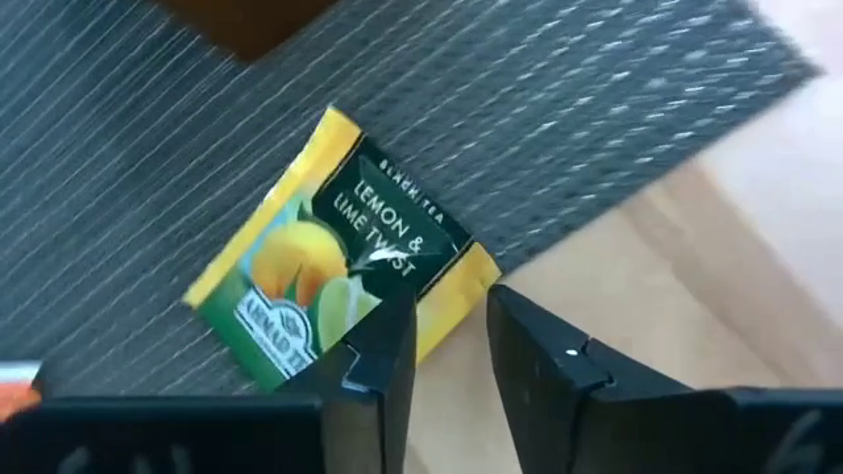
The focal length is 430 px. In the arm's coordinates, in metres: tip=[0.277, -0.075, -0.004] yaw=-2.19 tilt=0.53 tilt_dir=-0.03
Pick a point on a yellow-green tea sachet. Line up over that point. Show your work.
Yellow-green tea sachet: at (347, 236)
Where the gripper would land: (464, 306)
Error right in the image ≈ -0.033 m
Error up in the image ≈ 0.019 m
Image right, in the arm's axes = (cos(yaw), sin(yaw)) = (cos(-2.19), sin(-2.19)) = (-0.580, -0.814)
Image up, in the arm's axes = (-sin(yaw), cos(yaw)) = (0.814, -0.580)
Move = error right * image right + error up * image up = -0.033 * (-0.580, -0.814) + 0.019 * (0.814, -0.580) = (0.035, 0.016) m
New position = tip + move = (0.277, -0.075) + (0.035, 0.016) = (0.312, -0.059) m
Length of the move = sqrt(0.035^2 + 0.016^2) = 0.038 m
Lined up already (within 0.02 m)? 0.038 >= 0.02, so no
